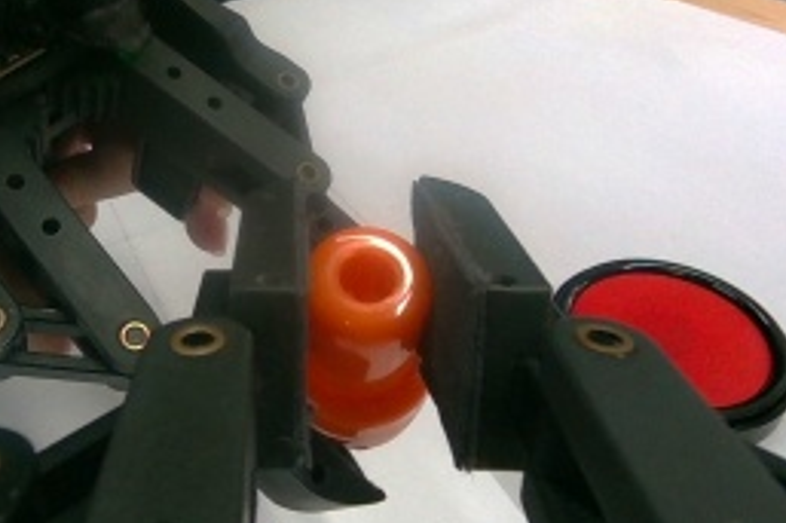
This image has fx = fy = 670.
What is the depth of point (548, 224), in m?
0.277
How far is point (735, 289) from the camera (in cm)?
21.8
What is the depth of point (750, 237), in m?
0.258
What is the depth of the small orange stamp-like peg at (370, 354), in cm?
9.5
